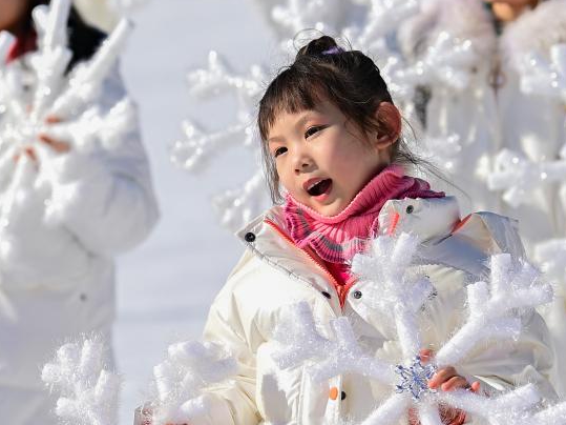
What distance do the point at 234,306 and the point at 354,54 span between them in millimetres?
408

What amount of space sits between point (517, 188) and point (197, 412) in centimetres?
183

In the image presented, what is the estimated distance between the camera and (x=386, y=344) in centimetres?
470

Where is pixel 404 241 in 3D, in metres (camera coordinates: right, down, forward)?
(0.15, 0.04, 4.30)

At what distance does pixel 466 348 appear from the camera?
14.0 ft

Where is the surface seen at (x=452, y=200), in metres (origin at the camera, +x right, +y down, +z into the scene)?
(0.24, -0.02, 4.80)

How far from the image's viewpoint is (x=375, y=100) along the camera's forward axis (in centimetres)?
487

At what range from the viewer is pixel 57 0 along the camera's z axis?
6.62m

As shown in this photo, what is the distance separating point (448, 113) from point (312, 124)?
2.29 m

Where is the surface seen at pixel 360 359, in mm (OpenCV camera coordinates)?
(98, 184, 4318)

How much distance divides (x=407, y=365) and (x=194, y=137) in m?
2.69

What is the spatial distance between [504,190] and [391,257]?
2.65 m

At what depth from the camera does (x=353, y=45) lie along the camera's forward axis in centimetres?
682

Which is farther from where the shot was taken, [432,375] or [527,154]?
[527,154]

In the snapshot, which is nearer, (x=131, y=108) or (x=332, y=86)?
(x=332, y=86)

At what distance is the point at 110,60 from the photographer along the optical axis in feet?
21.1

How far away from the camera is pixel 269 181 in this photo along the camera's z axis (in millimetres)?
5422

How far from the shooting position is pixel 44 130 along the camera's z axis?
252 inches

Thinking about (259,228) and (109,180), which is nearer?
(259,228)

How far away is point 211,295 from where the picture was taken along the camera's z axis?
14.4 metres

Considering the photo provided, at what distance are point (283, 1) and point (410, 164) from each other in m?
3.45
